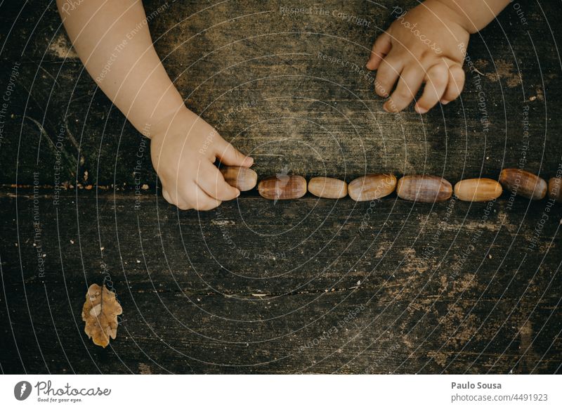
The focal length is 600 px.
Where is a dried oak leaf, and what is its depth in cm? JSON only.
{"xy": [100, 315], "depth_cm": 35.8}
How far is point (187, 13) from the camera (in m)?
0.363
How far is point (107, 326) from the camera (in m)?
0.358
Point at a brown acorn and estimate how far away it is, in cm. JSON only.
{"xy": [423, 188], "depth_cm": 35.3}
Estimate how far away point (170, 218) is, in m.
0.358
